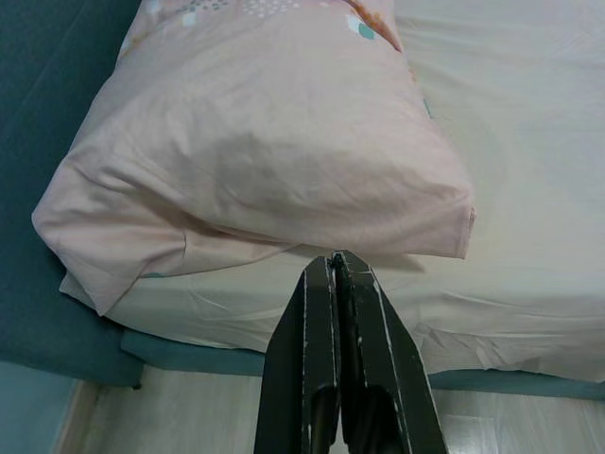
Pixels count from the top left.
(1) the camera and the spot at <548, 422> less than 200 cm apart? Format: JSON
Solution: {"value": true}
(2) how far away is the spot at <521, 194> from the camera in this shot
(Unit: centimeters) Format: JSON
Solution: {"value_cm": 41}
(3) How far does the spot at <193, 107> lie from the point of view of this shot in centimeters? Format: JSON
Solution: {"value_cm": 33}
(4) Is the spot at <332, 99> or is the spot at <91, 428> the farther one from the camera? Format: JSON
Solution: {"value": "spot at <91, 428>"}
